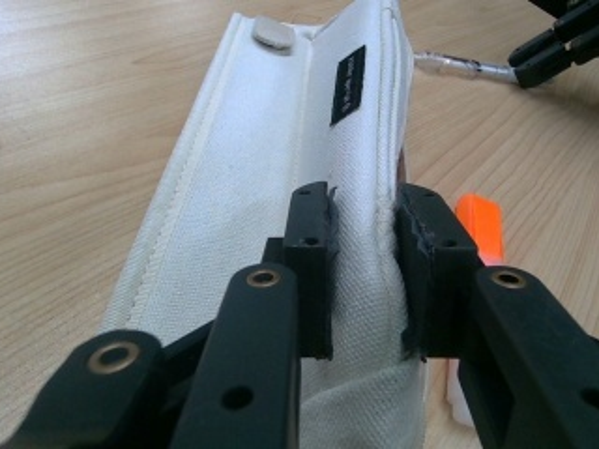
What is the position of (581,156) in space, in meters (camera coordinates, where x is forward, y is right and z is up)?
(0.293, 0.218, 0.053)

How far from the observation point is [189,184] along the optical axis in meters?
0.193

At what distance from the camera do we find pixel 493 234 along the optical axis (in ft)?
0.665

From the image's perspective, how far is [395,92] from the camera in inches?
5.73

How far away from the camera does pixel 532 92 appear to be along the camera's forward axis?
33.4cm

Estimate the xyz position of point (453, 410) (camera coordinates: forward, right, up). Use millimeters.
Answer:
(159, 63, -76)

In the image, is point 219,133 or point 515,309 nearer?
point 515,309

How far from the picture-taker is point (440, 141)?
26.3 cm

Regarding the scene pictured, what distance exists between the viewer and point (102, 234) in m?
0.174

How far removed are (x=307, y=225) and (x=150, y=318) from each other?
89 mm

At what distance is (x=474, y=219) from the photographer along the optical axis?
8.16 inches

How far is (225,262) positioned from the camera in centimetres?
17.4

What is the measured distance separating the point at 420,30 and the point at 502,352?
1.171ft

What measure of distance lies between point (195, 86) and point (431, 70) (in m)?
0.187

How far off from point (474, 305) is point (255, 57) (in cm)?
22.3

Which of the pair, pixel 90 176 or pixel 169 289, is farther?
pixel 90 176

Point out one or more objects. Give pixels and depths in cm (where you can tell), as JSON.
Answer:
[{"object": "black label", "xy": [347, 72]}, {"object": "cream fabric pencil case", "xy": [249, 169], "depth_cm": 20.3}]

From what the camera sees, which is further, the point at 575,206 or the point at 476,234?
the point at 575,206
